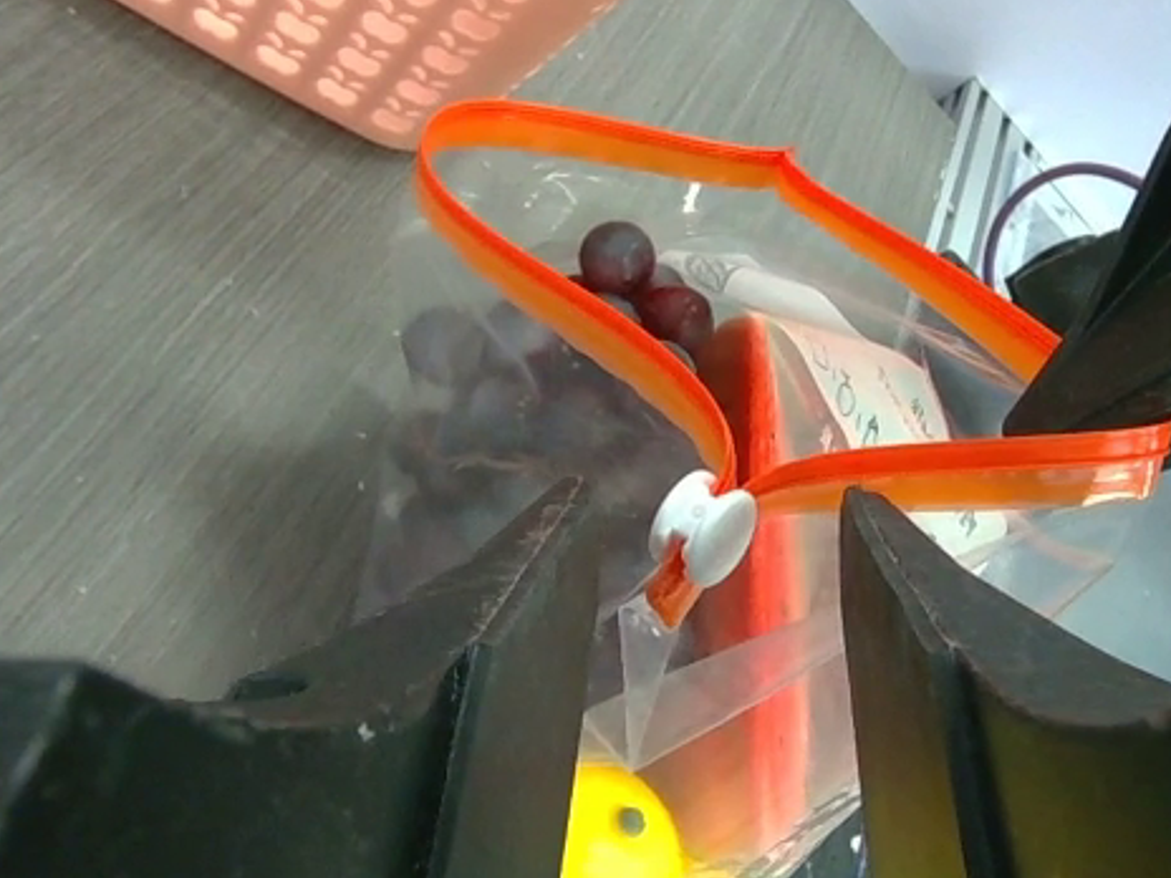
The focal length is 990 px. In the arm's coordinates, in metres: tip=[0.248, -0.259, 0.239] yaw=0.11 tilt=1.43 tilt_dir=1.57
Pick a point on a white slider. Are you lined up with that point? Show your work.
White slider: at (715, 528)
Going straight down, the gripper lands at: (714, 500)
Gap right in the image ≈ 0.001 m
Gap up in the image ≈ -0.004 m
Image right, in the arm's axes = (cos(yaw), sin(yaw)) = (cos(0.11), sin(0.11)) = (0.994, 0.110)
Image up, in the arm's axes = (-sin(yaw), cos(yaw)) = (-0.110, 0.994)
Move = gap right * image right + gap up * image up = 0.001 * (0.994, 0.110) + (-0.004) * (-0.110, 0.994) = (0.001, -0.004) m
New position = tip + move = (0.248, -0.259) + (0.001, -0.004) = (0.249, -0.263) m
Distance to move = sqrt(0.001^2 + (-0.004)^2) = 0.004 m
Lined up (within 0.02 m)? 0.004 < 0.02, so yes
